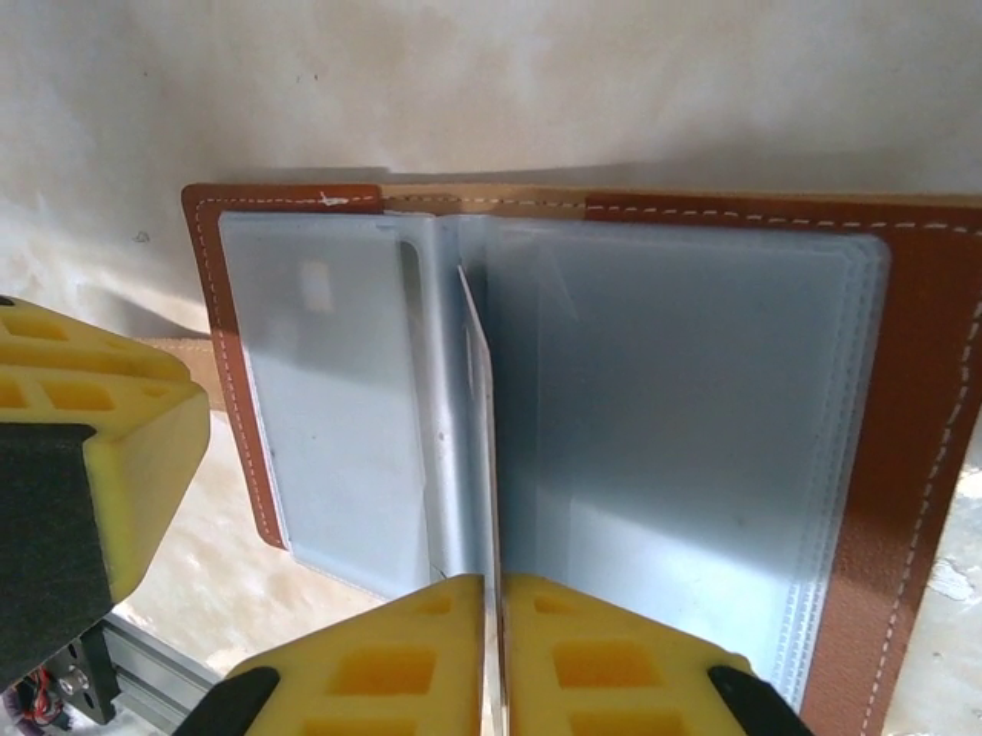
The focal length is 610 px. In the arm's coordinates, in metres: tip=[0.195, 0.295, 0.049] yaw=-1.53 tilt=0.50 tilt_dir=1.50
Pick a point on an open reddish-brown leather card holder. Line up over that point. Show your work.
Open reddish-brown leather card holder: at (906, 462)
Where the gripper would land: (569, 499)
Gap right in the image ≈ 0.053 m
Gap up in the image ≈ 0.020 m
Image right, in the arm's axes = (cos(yaw), sin(yaw)) = (cos(-1.53), sin(-1.53)) = (0.041, -0.999)
Image up, in the arm's axes = (-sin(yaw), cos(yaw)) = (0.999, 0.041)
Move = gap right × image right + gap up × image up = 0.053 × (0.041, -0.999) + 0.020 × (0.999, 0.041) = (0.022, -0.052) m
New position = tip + move = (0.195, 0.295) + (0.022, -0.052) = (0.217, 0.243) m
Length of the move = √(0.022² + (-0.052)²) = 0.056 m
Already lined up (within 0.02 m)? 0.056 ≥ 0.02, so no
